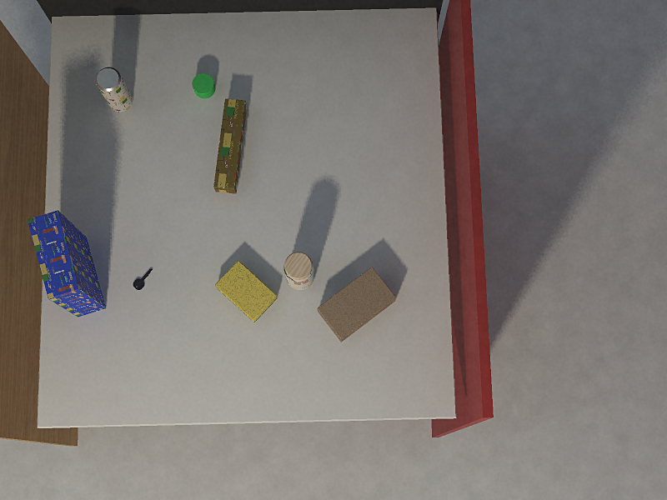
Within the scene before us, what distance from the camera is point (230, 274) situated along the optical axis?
2159 millimetres

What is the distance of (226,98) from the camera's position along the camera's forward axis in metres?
2.23

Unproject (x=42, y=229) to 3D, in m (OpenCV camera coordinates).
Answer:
(-0.552, -0.039, 1.977)

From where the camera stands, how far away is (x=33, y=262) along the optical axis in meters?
2.60

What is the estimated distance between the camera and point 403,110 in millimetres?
2270

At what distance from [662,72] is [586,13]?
298 mm

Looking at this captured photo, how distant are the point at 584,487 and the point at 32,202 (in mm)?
1708

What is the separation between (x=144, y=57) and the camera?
7.538 ft

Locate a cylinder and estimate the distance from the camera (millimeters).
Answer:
(203, 86), 2250 millimeters

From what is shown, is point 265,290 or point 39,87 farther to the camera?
point 39,87

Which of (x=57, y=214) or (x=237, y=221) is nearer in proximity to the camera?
(x=57, y=214)

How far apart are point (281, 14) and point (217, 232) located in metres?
0.52

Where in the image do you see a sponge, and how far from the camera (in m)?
(246, 291), 2.151 m

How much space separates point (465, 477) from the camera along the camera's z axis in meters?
2.97

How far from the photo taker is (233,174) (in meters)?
2.20

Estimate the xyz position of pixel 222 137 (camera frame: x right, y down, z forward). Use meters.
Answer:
(-0.237, -0.240, 2.214)

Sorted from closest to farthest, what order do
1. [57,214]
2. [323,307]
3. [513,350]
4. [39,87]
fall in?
[57,214] → [323,307] → [39,87] → [513,350]

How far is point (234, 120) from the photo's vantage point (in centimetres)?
222.2

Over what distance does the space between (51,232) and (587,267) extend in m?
1.72
